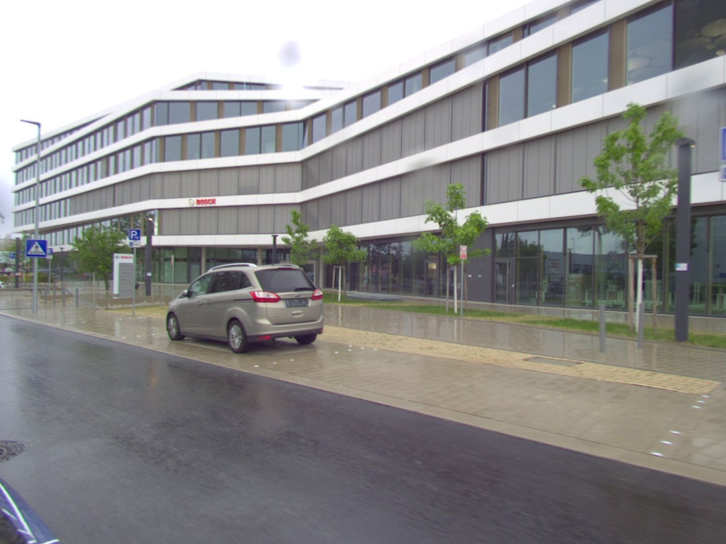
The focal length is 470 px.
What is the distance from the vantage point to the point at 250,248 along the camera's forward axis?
56190mm

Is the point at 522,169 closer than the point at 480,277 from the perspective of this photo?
Yes

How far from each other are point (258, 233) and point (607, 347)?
45.7m

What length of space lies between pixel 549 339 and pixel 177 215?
52.5 m

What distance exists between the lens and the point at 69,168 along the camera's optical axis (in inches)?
3035

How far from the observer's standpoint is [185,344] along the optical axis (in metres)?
10.1

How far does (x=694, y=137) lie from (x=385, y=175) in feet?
98.2

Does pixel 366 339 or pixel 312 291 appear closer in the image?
pixel 312 291

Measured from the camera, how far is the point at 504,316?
17209mm

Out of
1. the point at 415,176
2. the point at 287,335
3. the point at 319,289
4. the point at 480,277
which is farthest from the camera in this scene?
the point at 415,176

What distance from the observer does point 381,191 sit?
36.4 metres

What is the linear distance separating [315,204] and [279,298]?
38.1 m

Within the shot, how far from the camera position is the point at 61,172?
79581 millimetres

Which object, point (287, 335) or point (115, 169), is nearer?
point (287, 335)

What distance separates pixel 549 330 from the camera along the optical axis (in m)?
12.1

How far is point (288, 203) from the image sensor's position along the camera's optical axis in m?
49.3

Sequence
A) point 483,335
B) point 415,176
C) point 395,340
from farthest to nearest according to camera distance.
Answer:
point 415,176
point 483,335
point 395,340

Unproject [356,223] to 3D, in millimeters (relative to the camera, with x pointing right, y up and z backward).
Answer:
(-504, 3972, -39516)

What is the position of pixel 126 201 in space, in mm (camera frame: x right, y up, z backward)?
(-30830, 8997, -62407)

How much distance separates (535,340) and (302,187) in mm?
41291

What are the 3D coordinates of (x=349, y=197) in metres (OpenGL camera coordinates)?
(-1.19, 6.26, -40.65)

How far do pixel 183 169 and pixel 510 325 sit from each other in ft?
163

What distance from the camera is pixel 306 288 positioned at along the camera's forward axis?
909 centimetres
